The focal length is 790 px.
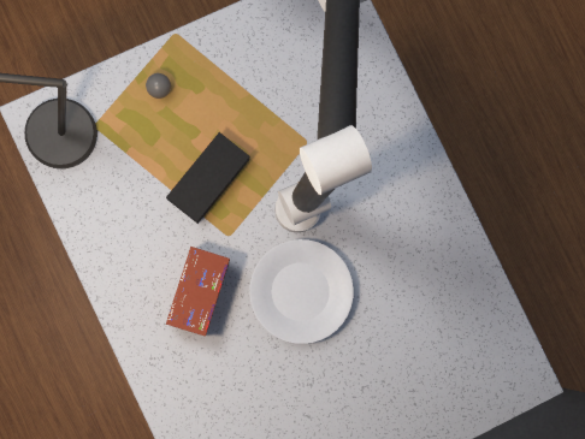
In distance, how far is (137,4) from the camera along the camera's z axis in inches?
80.34

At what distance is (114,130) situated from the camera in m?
1.36

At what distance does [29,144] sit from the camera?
4.363ft

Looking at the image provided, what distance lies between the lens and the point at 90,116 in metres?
1.35

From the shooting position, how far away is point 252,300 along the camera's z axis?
1329 millimetres

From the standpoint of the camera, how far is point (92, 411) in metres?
1.91

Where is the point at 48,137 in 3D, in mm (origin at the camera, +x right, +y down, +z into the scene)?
(-409, -137, 1334)

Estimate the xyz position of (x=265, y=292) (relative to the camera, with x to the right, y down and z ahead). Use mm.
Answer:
(-46, 125, 1346)

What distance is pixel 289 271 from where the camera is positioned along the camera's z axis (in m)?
1.36

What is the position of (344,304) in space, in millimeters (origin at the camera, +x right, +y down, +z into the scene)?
(89, 146, 1346)

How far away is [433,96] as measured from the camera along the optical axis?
208.2cm

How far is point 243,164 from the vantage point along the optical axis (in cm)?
134.3
